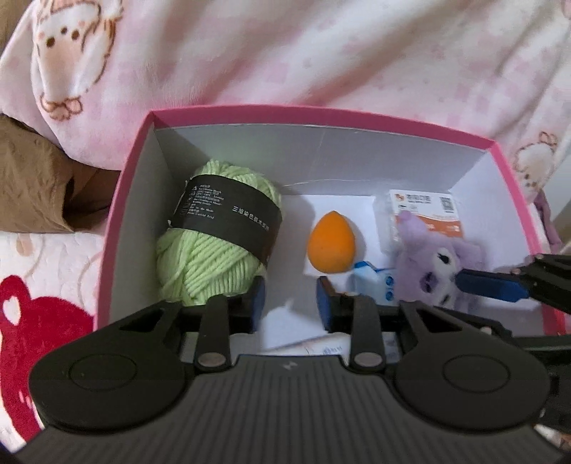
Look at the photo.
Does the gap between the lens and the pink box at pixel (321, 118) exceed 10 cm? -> Yep.
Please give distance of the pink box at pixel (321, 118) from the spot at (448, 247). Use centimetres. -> Around 13.8 cm.
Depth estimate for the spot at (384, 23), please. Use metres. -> Around 0.136 m.
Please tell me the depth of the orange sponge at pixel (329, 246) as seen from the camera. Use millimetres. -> Around 195 mm.
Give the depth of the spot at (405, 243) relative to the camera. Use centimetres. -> Around 18.3 cm.
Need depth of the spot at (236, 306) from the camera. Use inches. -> Around 4.2 in.
